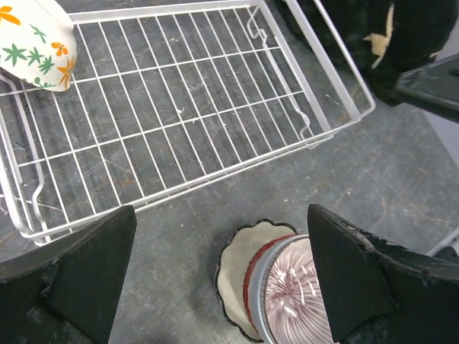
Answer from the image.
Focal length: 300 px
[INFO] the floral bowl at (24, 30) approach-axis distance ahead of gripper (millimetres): 180
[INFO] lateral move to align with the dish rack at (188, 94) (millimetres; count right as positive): -50
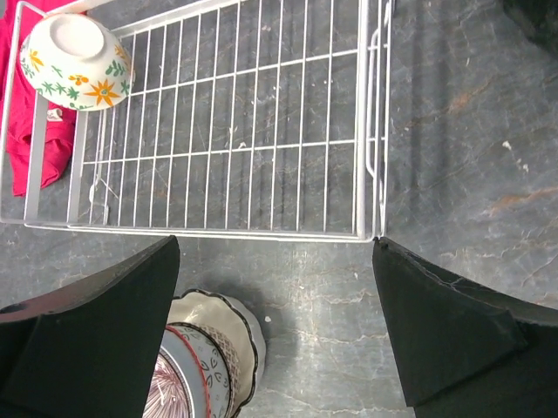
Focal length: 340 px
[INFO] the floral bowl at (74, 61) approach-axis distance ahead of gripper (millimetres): 276
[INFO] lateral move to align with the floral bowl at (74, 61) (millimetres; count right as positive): -219
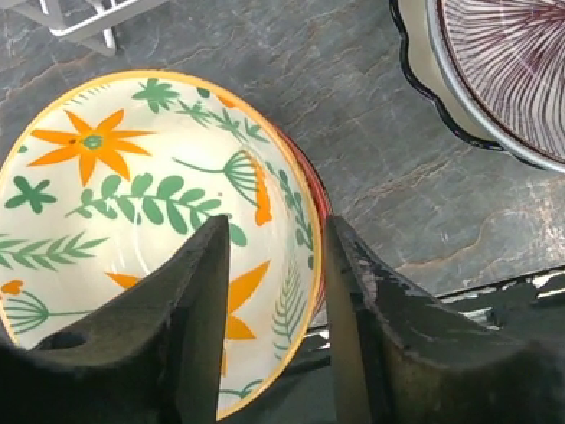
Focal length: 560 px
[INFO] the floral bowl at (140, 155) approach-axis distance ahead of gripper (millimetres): 58
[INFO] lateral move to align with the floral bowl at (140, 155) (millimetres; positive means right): -51
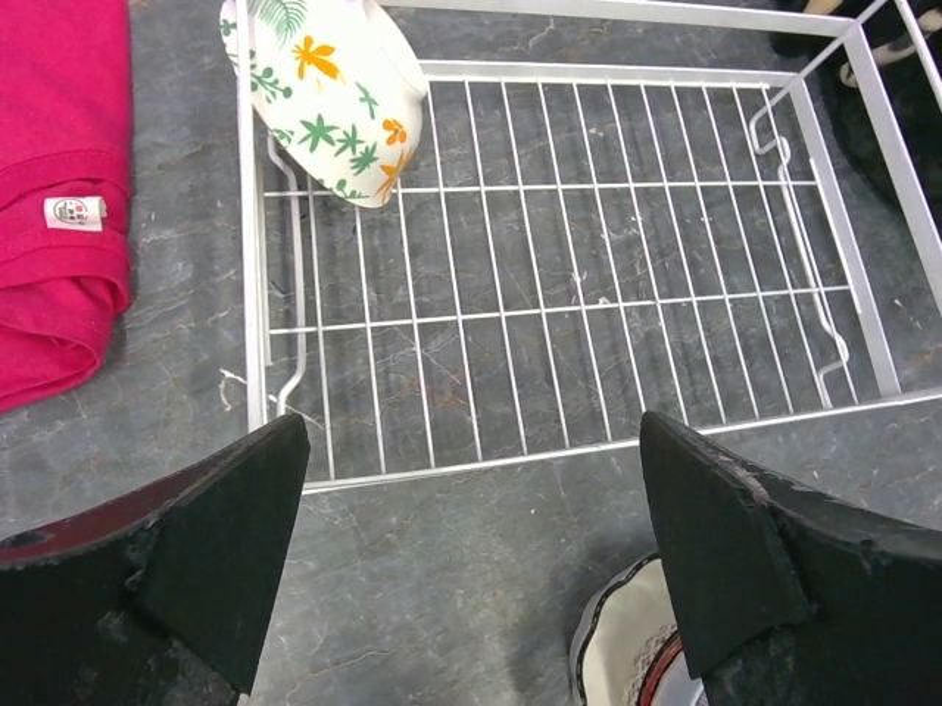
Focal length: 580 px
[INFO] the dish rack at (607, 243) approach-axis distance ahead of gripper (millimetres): 250
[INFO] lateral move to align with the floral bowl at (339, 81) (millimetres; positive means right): -60
